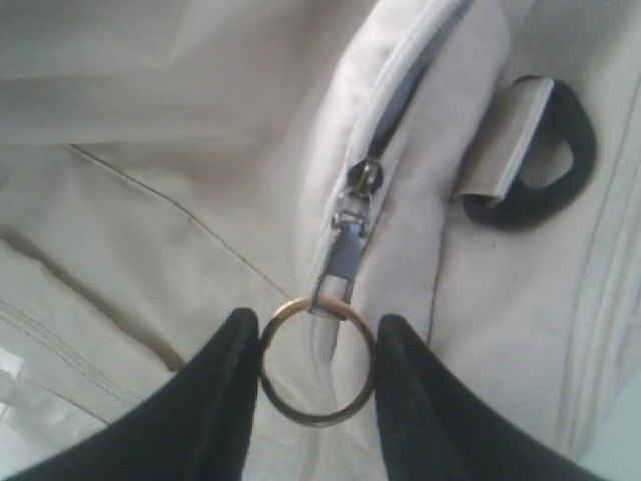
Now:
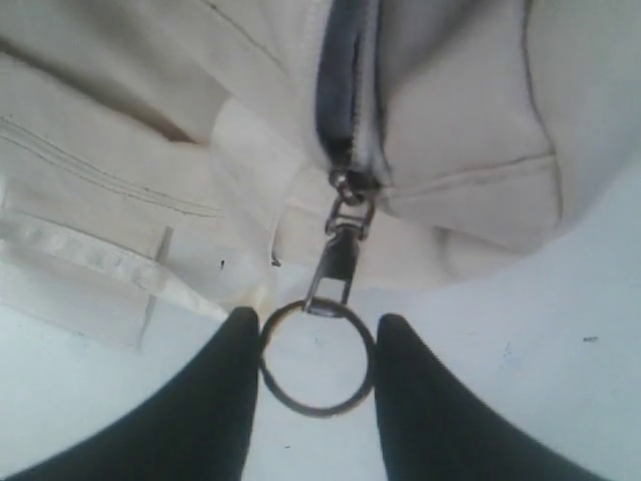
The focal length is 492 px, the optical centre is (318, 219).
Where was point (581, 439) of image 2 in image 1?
out of view
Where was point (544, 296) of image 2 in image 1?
out of view
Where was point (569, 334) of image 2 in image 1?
out of view
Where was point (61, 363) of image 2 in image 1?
out of view
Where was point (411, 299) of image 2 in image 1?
out of view
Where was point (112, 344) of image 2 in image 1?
out of view
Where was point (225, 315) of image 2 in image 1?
out of view
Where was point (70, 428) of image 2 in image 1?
out of view
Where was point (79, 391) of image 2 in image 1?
out of view
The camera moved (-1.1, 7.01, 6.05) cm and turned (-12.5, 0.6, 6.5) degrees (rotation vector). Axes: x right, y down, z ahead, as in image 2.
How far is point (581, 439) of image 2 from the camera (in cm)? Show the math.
Match in image 1: out of view, so can't triangulate
Depth ≈ 26.8 cm
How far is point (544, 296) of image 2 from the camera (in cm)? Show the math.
Match in image 1: out of view, so can't triangulate
Depth ≈ 26.7 cm
